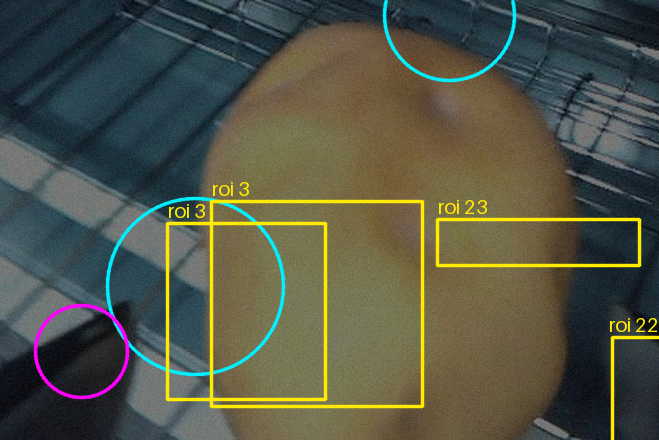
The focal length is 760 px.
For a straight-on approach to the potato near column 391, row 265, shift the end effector 0.3cm to the right and 2.1cm up.
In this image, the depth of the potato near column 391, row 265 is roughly 10.9cm.
